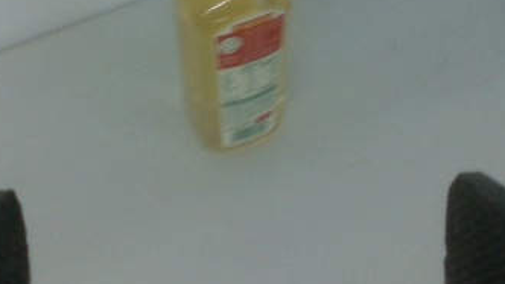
The fingertips would draw level with the yellow bottle at (231, 18) after a forward move of 0.248 meters.
